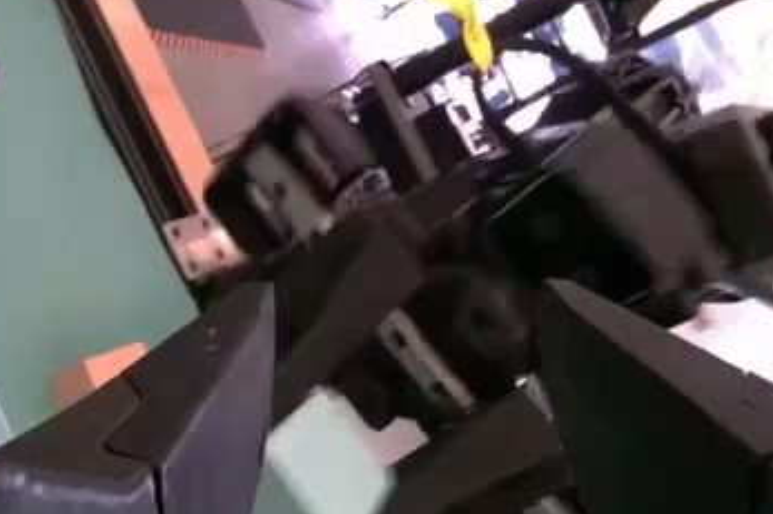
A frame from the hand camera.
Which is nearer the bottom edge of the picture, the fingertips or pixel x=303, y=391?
Pixel x=303, y=391

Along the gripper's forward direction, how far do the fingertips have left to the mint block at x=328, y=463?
40 millimeters

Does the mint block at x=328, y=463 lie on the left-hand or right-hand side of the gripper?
Left

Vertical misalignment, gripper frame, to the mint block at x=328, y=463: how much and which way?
60 millimeters down

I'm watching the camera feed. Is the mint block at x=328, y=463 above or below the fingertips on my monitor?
Below

